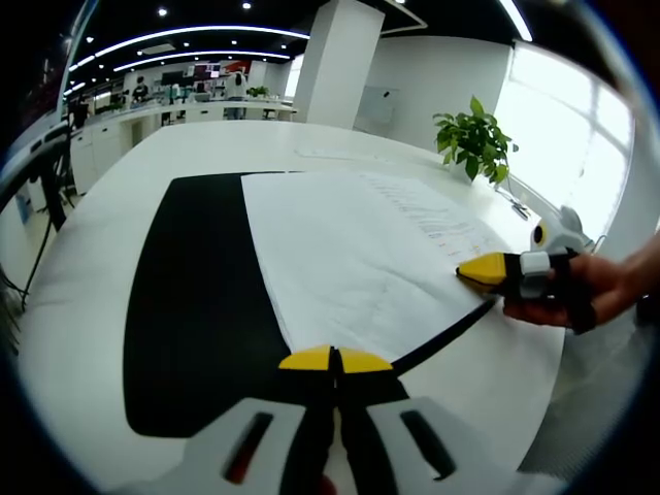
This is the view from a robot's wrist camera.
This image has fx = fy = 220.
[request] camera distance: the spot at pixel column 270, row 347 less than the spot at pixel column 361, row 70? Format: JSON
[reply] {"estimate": true}
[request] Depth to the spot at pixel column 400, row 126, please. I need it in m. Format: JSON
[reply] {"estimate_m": 2.67}
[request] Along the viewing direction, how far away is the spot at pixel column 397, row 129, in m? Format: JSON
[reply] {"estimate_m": 2.73}
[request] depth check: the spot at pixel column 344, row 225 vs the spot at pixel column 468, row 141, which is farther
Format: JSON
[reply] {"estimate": "spot at pixel column 468, row 141"}
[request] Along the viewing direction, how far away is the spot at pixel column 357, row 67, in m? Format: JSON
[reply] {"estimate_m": 2.16}
